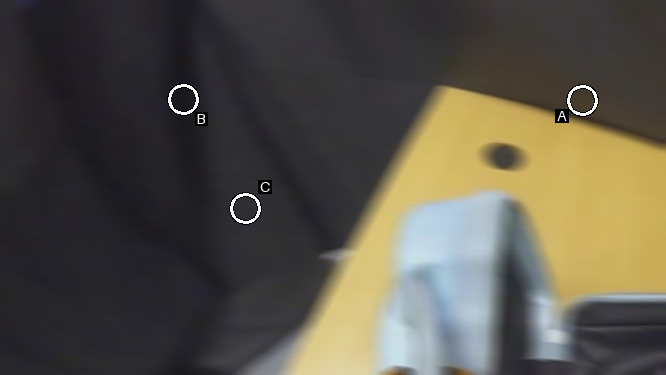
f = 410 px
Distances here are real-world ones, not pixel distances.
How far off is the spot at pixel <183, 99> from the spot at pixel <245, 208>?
33.8 centimeters
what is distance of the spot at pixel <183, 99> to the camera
73.8 centimeters
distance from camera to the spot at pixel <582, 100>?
49.5 centimeters
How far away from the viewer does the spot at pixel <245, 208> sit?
95.0 centimeters
